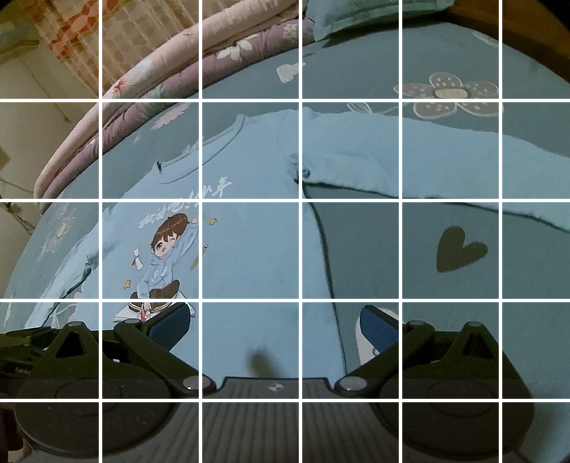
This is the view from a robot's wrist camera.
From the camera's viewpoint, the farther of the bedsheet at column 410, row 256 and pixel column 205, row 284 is pixel column 205, row 284.
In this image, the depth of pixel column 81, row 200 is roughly twenty-six inches.
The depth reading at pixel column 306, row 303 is seven inches.
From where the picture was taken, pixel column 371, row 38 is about nineteen inches away.
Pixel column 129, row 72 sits twenty-eight inches from the camera.
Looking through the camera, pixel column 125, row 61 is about sixty-seven inches away.
